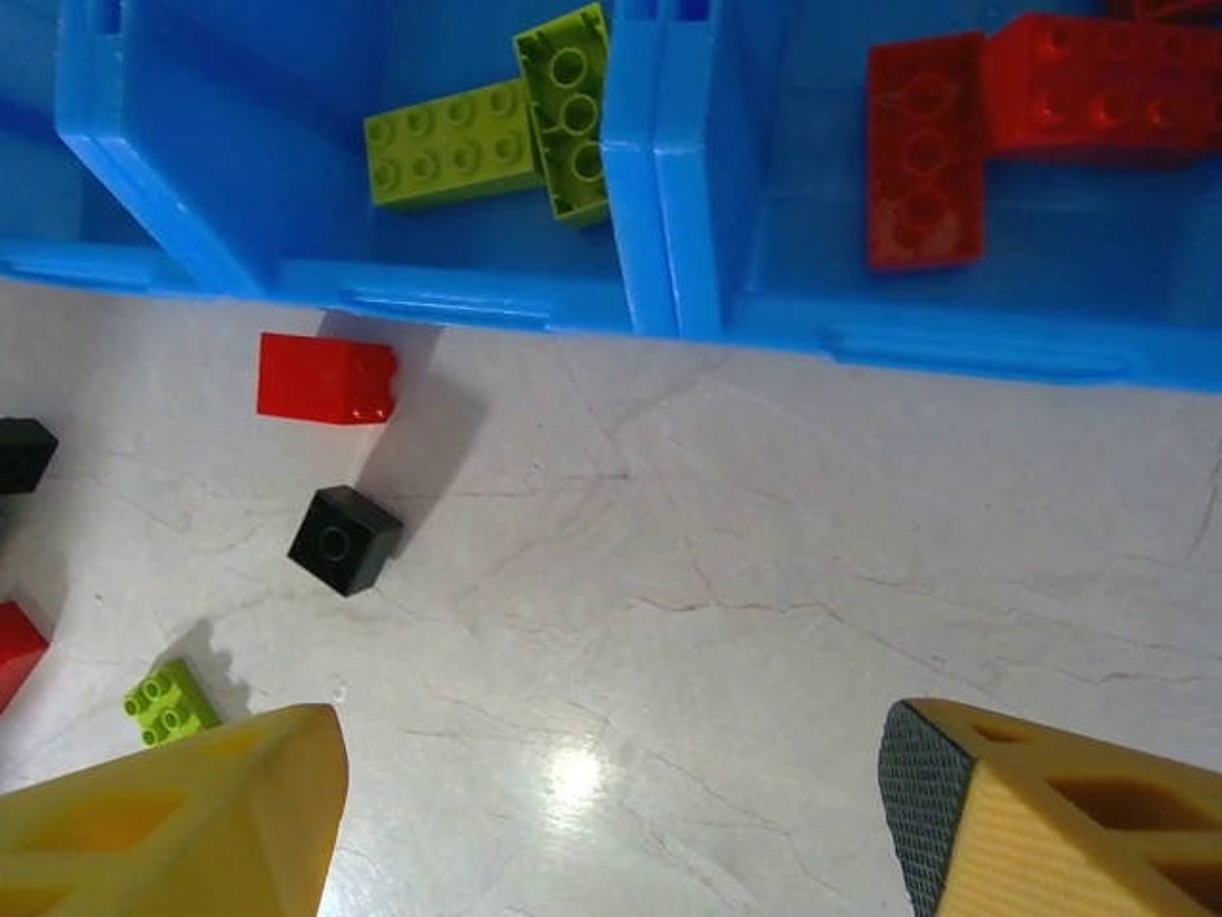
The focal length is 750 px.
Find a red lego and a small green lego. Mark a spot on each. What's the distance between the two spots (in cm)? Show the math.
Red lego: pixel (327, 377), depth ≈ 27.6 cm
Small green lego: pixel (170, 702), depth ≈ 33.6 cm
Difference across the image ≈ 16.8 cm
Depth difference = 33.6 − 27.6 = 6.0 cm
Distance = √(difference across the image² + depth difference²) = √(16.8² + 6.0²) = 17.8 cm
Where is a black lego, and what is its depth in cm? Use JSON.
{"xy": [346, 539], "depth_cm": 28.9}
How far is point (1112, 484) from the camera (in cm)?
23.6
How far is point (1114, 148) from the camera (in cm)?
20.2
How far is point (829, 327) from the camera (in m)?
0.202
